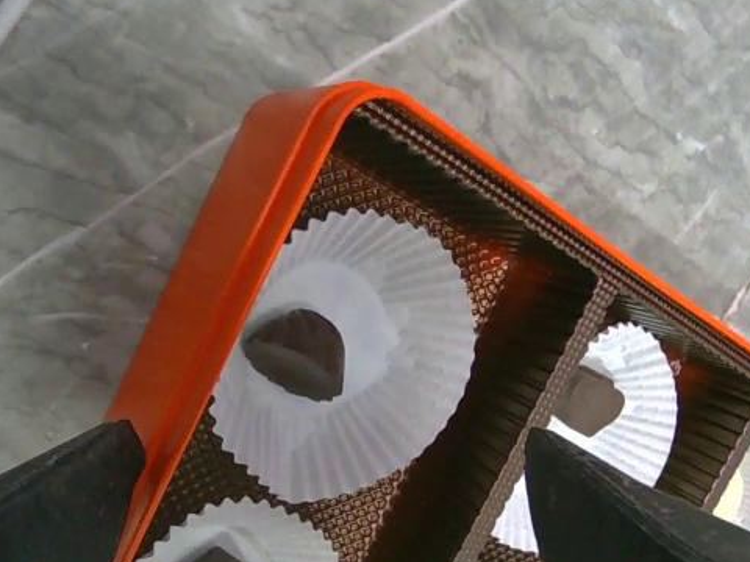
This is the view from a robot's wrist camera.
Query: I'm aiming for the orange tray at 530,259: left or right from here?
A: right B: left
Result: A
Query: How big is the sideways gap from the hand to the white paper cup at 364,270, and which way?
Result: Right by 0.008 meters.
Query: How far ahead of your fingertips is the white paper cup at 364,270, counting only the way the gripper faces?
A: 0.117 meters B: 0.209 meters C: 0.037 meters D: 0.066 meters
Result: D
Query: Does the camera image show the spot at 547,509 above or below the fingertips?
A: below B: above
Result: A
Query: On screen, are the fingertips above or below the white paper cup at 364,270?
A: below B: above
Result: A
